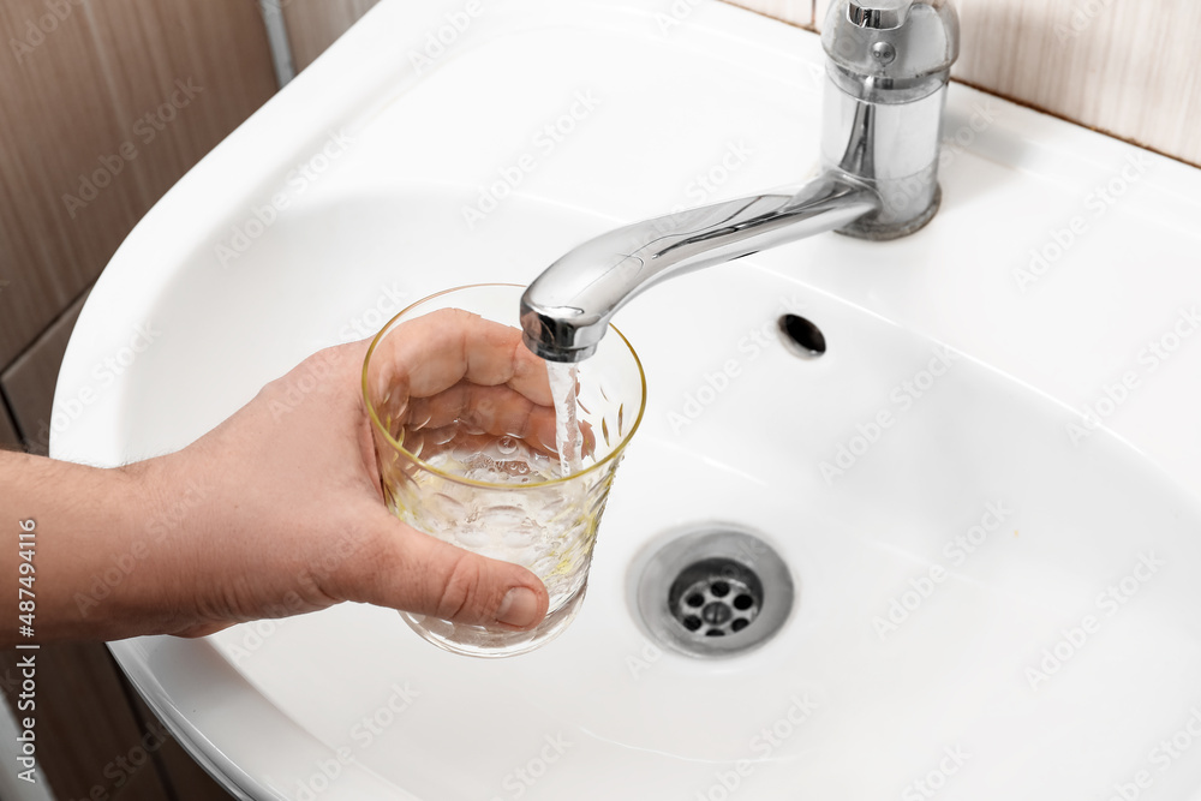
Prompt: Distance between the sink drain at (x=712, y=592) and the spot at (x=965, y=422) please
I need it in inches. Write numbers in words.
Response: five inches

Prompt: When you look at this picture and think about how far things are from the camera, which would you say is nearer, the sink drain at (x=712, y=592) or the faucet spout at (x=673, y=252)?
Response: the faucet spout

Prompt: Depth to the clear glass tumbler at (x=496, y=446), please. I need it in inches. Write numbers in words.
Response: twenty-five inches

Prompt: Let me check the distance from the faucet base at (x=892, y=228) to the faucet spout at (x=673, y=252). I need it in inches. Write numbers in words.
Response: five inches

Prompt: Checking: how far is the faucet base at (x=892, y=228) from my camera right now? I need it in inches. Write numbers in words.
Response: twenty-seven inches

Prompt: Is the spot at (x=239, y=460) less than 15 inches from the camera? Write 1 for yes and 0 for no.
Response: 0

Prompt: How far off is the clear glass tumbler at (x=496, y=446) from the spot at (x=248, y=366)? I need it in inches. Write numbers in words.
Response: five inches

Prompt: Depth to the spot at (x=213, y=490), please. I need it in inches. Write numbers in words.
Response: twenty-three inches

